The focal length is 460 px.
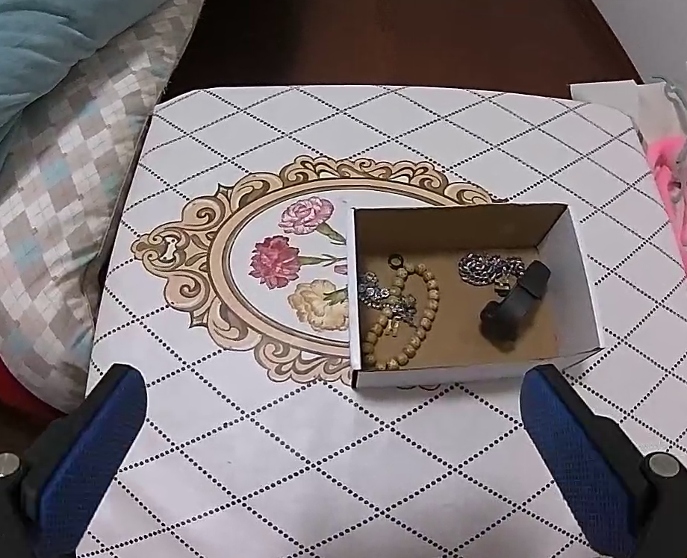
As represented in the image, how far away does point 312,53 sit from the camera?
1.099m

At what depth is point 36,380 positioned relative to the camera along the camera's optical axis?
38.0cm

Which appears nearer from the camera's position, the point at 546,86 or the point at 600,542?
the point at 600,542

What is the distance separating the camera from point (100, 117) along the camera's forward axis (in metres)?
0.432

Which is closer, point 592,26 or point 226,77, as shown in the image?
point 226,77

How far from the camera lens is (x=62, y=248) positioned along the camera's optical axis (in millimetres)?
380

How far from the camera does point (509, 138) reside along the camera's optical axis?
44.2 cm

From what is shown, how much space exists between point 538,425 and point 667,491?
1.73 inches

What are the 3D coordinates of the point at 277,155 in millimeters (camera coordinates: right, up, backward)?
(-64, 120, -432)

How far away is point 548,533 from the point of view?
0.298 metres

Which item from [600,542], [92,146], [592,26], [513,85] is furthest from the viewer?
[592,26]

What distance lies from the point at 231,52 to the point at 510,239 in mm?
1030

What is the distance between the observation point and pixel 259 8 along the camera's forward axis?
1184 millimetres

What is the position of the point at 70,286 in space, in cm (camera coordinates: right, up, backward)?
(-25.9, -1.2, -38.2)

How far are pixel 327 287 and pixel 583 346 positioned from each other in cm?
21.1

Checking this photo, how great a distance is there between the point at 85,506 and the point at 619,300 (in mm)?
428

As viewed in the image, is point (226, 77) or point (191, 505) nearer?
point (191, 505)

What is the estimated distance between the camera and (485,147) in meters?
0.437

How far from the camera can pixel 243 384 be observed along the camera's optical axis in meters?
0.348

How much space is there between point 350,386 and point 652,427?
0.274m

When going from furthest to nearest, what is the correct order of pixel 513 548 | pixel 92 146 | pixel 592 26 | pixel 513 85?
pixel 592 26 → pixel 513 85 → pixel 92 146 → pixel 513 548

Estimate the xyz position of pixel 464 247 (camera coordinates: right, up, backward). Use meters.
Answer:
(0.104, 0.026, -0.384)

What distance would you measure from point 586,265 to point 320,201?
0.774 feet
